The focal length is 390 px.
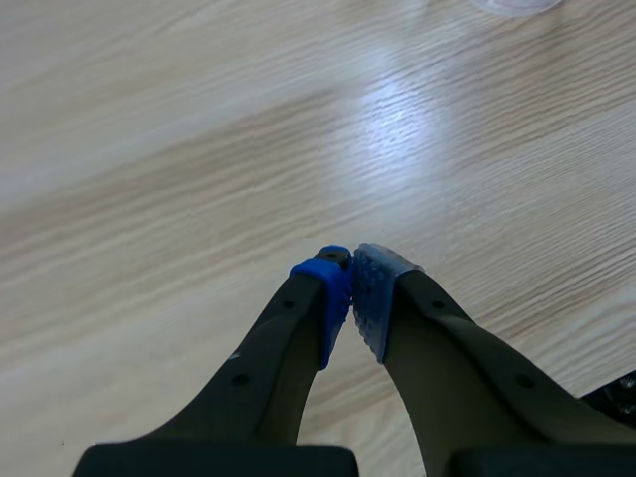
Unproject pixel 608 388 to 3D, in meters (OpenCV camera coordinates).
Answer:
(0.136, 0.067, 0.183)

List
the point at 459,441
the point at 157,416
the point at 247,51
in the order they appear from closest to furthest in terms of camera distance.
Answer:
1. the point at 459,441
2. the point at 157,416
3. the point at 247,51

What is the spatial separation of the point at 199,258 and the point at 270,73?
0.116 meters

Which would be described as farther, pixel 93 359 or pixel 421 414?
pixel 93 359

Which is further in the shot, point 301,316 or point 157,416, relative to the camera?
point 157,416

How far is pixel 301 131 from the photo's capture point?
218mm

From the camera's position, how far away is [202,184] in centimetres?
21.1

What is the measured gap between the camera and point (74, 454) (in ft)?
0.590

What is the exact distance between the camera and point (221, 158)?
21.5cm

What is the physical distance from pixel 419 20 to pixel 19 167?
0.246m

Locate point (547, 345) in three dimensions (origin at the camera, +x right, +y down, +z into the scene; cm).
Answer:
(11.0, 4.8, 18.9)

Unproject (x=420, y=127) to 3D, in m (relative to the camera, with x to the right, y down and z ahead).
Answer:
(0.055, -0.066, 0.218)

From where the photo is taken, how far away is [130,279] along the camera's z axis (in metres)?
0.199

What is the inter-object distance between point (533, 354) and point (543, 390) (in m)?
0.143

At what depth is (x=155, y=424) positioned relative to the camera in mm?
183

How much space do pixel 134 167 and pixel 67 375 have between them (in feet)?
0.365

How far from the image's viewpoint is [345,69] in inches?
8.95

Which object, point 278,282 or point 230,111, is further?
point 230,111

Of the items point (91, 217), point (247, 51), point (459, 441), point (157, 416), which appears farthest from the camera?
point (247, 51)

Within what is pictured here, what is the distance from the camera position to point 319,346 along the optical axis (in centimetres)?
10.5

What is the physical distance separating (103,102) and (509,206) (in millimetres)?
234

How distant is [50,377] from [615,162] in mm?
313

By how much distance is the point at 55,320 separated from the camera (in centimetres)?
19.4
